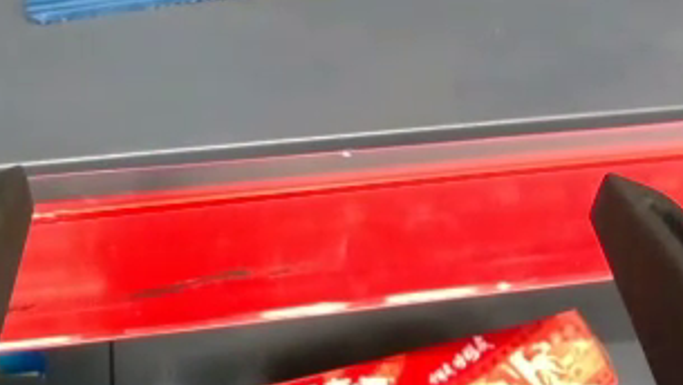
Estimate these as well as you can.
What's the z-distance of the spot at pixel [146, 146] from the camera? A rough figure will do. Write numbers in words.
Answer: one hundred seventy-five millimetres
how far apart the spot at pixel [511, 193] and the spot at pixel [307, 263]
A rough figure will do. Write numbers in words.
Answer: fifty-five millimetres
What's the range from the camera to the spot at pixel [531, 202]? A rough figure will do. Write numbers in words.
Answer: one hundred ninety-six millimetres
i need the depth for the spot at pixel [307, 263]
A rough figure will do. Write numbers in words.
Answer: one hundred eighty-nine millimetres
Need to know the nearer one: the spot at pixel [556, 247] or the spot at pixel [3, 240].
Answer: the spot at pixel [3, 240]
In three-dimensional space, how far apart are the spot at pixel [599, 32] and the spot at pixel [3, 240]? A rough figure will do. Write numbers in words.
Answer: one hundred seventy-six millimetres
